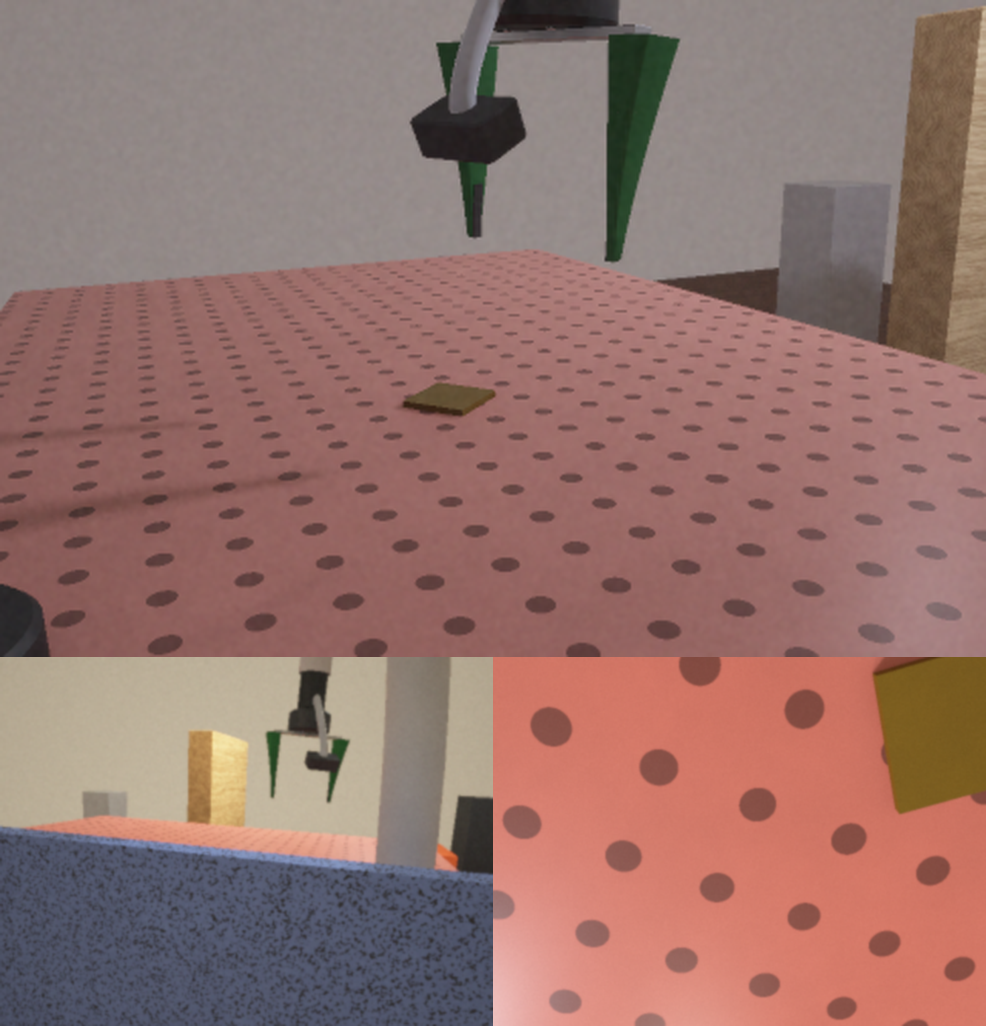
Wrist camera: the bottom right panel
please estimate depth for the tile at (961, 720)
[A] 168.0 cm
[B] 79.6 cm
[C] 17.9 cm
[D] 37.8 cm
[C] 17.9 cm

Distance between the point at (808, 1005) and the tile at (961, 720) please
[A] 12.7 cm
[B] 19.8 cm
[A] 12.7 cm

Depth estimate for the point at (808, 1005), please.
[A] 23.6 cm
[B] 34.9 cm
[A] 23.6 cm

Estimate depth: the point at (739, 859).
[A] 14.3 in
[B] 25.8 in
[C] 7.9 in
[C] 7.9 in

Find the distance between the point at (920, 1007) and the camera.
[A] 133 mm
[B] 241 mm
[B] 241 mm

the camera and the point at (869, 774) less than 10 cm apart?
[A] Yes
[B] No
[B] No

